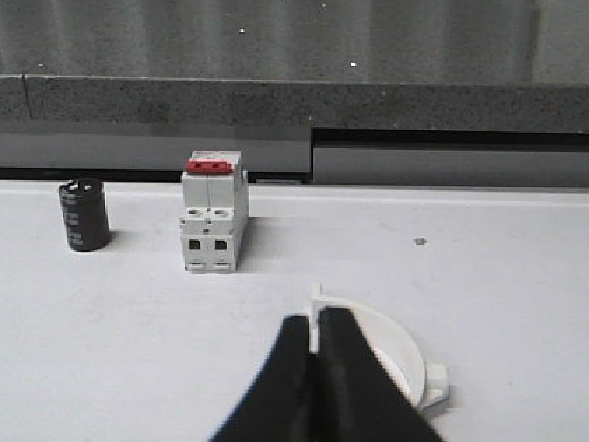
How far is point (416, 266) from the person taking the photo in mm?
479

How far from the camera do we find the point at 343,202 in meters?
0.56

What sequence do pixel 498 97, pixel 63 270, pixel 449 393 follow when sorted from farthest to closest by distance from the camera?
1. pixel 498 97
2. pixel 63 270
3. pixel 449 393

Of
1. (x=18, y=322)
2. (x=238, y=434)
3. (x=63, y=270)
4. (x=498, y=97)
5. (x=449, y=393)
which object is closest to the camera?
(x=238, y=434)

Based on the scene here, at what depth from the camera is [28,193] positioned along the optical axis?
587mm

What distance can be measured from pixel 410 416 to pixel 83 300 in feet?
1.32

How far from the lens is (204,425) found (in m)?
0.36

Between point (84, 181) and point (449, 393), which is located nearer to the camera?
point (449, 393)

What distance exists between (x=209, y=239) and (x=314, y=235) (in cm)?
9.1

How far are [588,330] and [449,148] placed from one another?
0.20 metres

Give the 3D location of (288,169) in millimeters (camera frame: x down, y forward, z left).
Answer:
(-44, 584, 5)

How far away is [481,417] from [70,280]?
27.8 centimetres

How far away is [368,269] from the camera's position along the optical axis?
1.569 feet

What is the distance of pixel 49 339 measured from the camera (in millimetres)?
420

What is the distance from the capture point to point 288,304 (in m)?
0.45

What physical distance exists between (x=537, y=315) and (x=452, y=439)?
0.398ft

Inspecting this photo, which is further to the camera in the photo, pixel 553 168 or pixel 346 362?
pixel 553 168

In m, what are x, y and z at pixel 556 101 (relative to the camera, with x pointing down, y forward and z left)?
(-0.092, 0.520, -0.200)

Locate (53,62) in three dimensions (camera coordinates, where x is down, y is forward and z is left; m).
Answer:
(-0.134, 0.582, 0.203)

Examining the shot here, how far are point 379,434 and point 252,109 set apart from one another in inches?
18.97

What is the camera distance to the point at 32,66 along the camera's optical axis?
1.871 feet

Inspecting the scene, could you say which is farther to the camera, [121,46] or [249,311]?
[121,46]

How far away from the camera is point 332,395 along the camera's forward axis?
0.292ft
